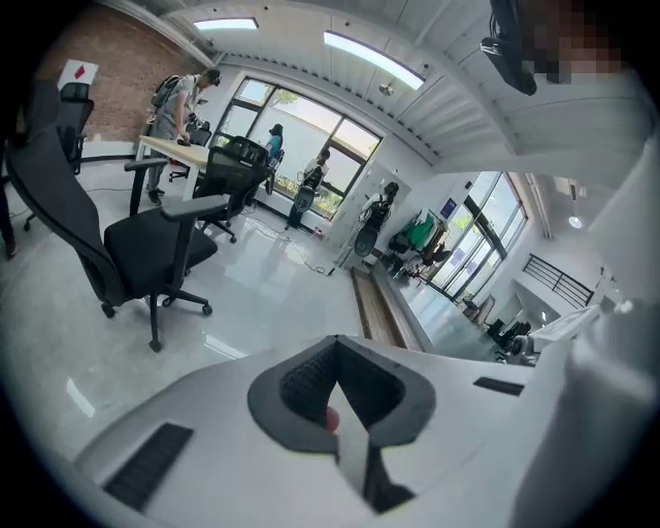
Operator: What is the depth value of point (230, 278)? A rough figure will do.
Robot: Estimated at 1.2 m.
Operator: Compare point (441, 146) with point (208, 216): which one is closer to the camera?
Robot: Point (208, 216).
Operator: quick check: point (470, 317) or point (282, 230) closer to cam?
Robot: Pretty sure it's point (282, 230).
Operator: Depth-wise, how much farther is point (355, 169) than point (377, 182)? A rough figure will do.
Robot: That's about 0.5 m.
